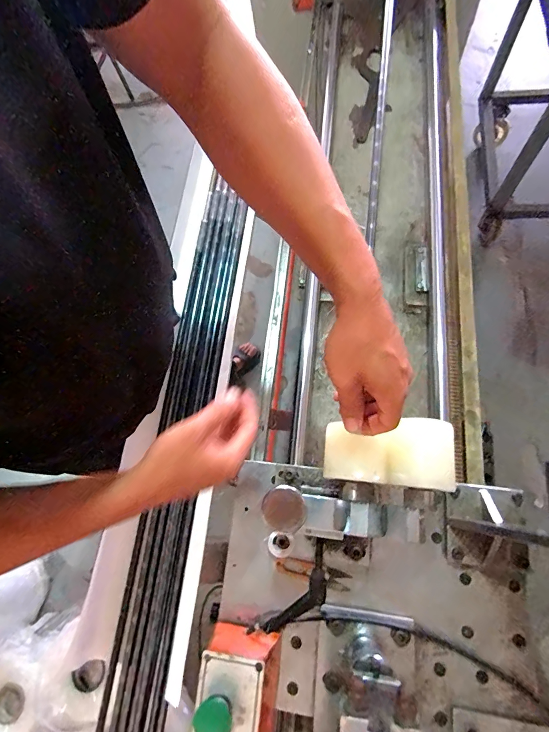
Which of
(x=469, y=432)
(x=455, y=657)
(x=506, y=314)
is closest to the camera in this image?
(x=455, y=657)

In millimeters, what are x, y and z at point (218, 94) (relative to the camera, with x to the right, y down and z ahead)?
(-44, -212, 279)

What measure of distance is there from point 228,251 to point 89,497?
0.492 metres

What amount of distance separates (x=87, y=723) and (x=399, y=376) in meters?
1.366

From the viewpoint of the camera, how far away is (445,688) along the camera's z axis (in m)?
0.447

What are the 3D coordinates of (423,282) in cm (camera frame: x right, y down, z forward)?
(30.1, -16.8, 72.4)

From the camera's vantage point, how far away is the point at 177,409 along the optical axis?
590mm

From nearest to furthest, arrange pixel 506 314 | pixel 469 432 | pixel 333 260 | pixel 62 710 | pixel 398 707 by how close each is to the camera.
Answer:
1. pixel 333 260
2. pixel 398 707
3. pixel 469 432
4. pixel 62 710
5. pixel 506 314

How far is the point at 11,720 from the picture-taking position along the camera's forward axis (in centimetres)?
108.8

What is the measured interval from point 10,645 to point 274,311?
1326mm

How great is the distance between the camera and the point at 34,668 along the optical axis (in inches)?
42.60

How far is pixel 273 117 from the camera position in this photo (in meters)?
0.286

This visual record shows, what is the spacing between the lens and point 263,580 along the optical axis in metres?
0.507

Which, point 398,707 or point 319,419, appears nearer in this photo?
point 398,707

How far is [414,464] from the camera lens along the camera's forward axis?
376 mm

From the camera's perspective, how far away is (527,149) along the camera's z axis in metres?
1.201

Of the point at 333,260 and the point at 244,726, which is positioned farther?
the point at 244,726

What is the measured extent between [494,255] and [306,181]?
1.618 m

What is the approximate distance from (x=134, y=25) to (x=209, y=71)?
0.065 m

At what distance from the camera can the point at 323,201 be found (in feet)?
0.984

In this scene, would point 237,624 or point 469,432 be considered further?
point 469,432

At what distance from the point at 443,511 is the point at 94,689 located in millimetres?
1188

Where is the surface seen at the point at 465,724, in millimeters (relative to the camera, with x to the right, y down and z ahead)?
(227, 427, 427)
